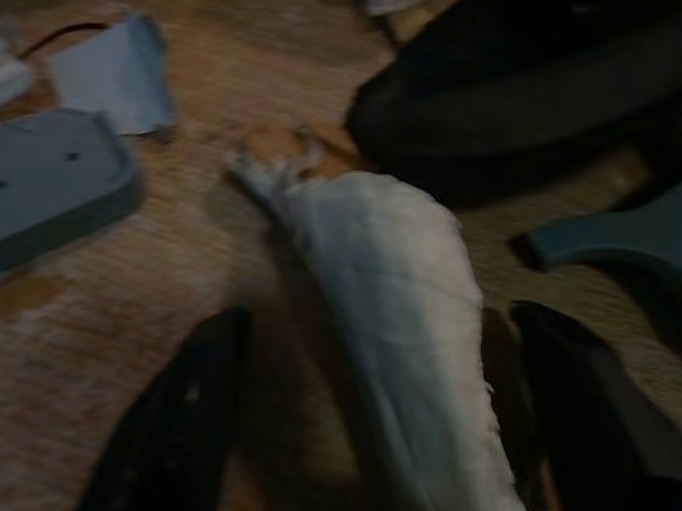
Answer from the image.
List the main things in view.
Long whitish object, dark gripper fingers, black item, grey-blue block, pale scrap, teal handle-like piece
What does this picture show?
A dim, blurry close-up of a long whitish wrapped-looking object between two dark gripper fingers, on a brownish surface with other items around it.
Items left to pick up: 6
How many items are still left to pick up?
6 items
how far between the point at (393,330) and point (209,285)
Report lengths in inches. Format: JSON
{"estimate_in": 1.9}
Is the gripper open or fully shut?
The gripper is open, with its two fingers apart.
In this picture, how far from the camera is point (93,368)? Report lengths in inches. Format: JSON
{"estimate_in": 4.1}
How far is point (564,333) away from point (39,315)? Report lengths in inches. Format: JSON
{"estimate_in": 4.4}
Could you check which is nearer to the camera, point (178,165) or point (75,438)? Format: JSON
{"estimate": "point (75,438)"}
